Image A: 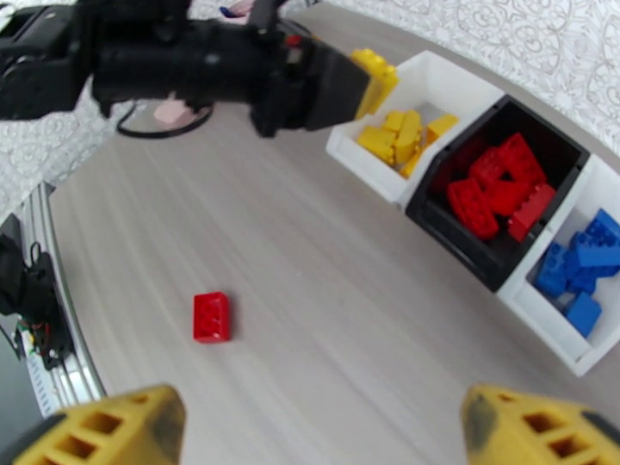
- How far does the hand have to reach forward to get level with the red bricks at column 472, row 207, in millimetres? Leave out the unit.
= 263
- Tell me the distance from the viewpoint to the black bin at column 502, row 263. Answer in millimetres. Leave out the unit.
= 286
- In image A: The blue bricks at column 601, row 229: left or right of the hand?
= right
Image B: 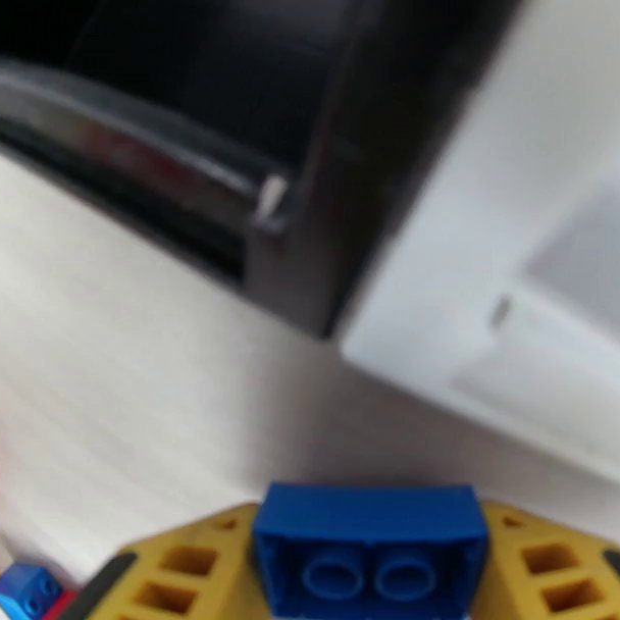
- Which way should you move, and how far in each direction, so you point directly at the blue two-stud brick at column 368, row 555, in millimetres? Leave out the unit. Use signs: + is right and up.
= [-3, -1]
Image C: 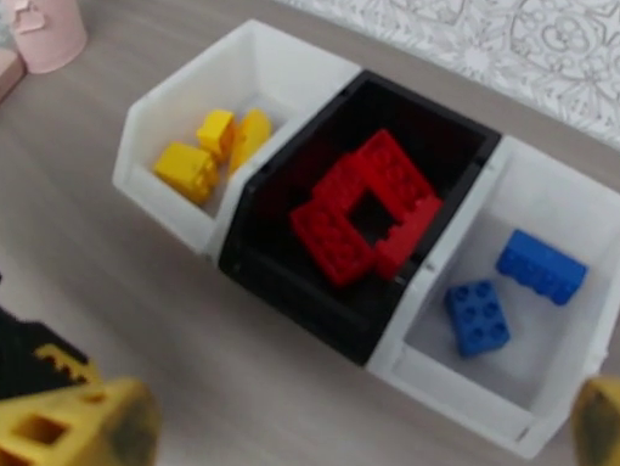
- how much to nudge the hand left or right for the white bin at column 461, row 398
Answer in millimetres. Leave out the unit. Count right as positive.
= +51
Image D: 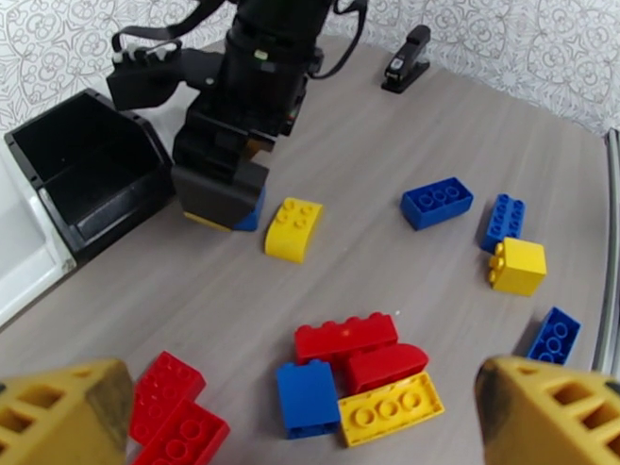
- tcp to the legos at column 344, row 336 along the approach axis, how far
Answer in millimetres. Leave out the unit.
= 106
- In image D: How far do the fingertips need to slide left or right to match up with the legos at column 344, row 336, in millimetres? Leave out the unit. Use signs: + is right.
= +27
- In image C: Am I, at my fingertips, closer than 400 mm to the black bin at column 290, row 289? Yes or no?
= Yes
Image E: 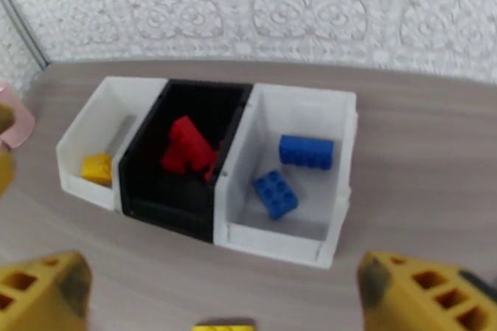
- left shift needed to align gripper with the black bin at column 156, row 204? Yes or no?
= Yes
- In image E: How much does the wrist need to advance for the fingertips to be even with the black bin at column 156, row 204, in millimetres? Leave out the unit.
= 189
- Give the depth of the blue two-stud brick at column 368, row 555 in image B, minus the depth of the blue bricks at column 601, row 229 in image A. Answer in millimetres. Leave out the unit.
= -214
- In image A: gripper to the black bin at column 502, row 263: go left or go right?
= right
